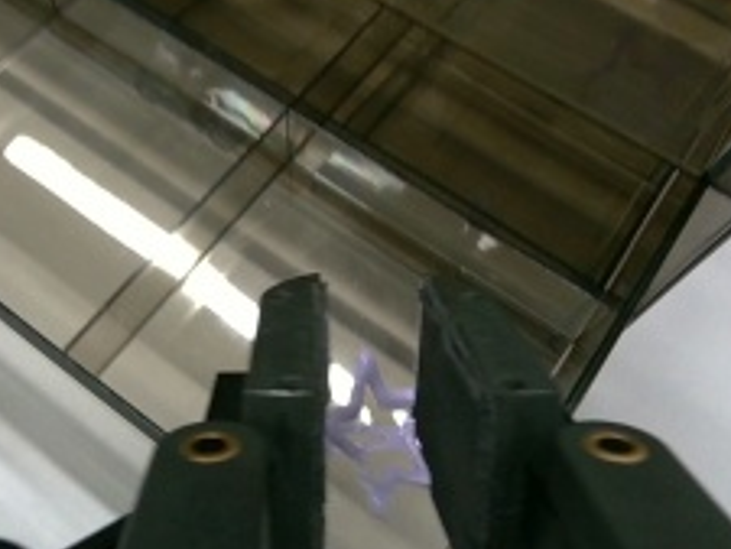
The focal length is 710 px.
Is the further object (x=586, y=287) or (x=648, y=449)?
(x=586, y=287)

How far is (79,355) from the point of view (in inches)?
6.49

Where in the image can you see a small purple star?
(371, 443)

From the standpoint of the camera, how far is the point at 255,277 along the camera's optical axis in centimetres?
18.2

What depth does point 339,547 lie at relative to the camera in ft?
0.503

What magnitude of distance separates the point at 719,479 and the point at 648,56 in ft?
0.364

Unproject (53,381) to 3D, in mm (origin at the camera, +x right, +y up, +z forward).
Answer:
(-74, -25, 161)

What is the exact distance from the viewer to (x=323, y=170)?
0.646ft

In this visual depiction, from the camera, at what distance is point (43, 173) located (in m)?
0.189

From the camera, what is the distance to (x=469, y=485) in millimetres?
77

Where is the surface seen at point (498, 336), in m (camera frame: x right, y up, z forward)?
(0.016, -0.007, 0.085)

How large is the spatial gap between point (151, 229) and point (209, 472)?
0.133 meters

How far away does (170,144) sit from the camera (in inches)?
7.83

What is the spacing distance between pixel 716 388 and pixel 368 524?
9.6 cm

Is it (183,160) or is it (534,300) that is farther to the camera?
(183,160)

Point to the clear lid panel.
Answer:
(112, 206)

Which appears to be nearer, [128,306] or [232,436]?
[232,436]

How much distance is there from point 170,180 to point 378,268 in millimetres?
62

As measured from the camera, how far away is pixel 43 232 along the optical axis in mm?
180
